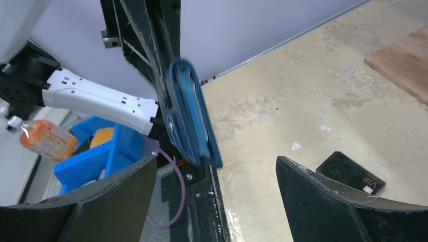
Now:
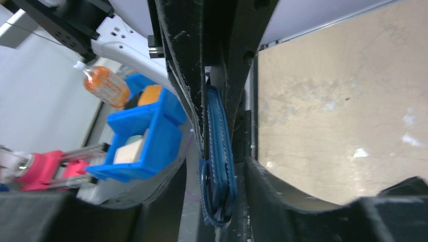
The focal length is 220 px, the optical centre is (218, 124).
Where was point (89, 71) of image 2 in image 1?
[26, 127]
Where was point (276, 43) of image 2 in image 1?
[213, 78]
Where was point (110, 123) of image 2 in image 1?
[57, 174]
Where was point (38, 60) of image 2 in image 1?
out of view
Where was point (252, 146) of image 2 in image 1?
[210, 165]
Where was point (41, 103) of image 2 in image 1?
out of view
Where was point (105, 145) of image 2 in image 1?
hidden
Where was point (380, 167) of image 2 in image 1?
[312, 152]
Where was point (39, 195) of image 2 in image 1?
on the gripper
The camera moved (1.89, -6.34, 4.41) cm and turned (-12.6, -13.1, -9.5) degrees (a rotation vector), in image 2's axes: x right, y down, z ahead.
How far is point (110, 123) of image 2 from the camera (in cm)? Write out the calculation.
Match in image 1: (57, 174)
Lens distortion: small
Corrected for the turn = (57, 174) rotated by (12.6, 13.1, 9.5) degrees = (124, 102)
Parallax in y = 102 - 123 = -21 px
Pixels from centre = 102 - 124 = -22 px
Depth = (focal length * move down - pixels from centre * move ahead) / parallax = (220 * (-6.34) - (-22) * 4.41) / (-21) = (-1394.8 - (-97.02)) / (-21) = -1297.78 / (-21) = 61.8 cm
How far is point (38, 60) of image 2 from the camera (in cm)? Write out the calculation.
Match in image 1: out of view, so can't triangulate
Depth by eye ~ 230.2 cm
